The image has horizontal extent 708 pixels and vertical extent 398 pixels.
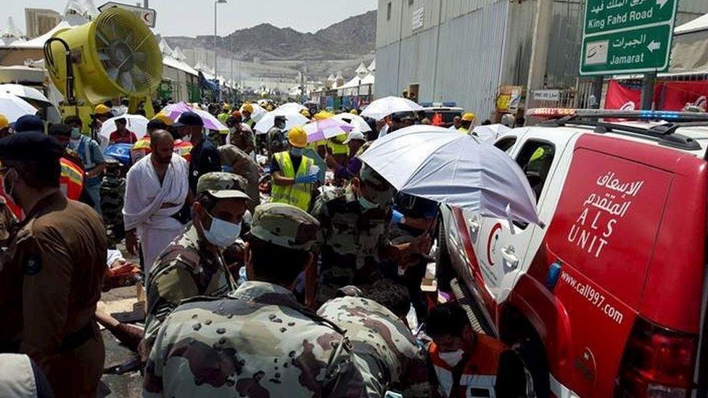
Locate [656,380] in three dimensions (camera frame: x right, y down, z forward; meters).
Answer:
(1.13, 0.68, 2.11)

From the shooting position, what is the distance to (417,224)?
478cm

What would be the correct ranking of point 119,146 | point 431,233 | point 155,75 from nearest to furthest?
point 431,233
point 119,146
point 155,75

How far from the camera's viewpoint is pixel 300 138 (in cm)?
584

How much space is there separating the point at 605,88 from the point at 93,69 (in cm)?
1049

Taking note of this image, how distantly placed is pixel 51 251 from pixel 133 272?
4.54 ft

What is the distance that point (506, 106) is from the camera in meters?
14.6

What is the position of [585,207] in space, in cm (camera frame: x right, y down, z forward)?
(113, 4, 276)

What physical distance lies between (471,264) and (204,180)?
2473mm

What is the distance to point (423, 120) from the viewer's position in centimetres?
1137

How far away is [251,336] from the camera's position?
148 cm

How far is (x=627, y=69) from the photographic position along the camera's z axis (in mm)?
5742

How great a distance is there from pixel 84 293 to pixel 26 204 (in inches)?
16.9

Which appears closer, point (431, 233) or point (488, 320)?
point (488, 320)

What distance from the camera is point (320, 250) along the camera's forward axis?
3684mm

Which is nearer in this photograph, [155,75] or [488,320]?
[488,320]

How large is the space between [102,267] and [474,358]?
1.83 metres

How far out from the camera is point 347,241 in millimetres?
3580

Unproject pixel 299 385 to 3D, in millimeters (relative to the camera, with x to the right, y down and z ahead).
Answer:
(-142, 483, 1466)

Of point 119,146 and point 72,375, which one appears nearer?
point 72,375

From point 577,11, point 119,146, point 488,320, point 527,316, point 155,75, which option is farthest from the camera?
point 577,11

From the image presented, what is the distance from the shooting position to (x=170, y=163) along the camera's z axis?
4.23m

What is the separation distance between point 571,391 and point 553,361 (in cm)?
20
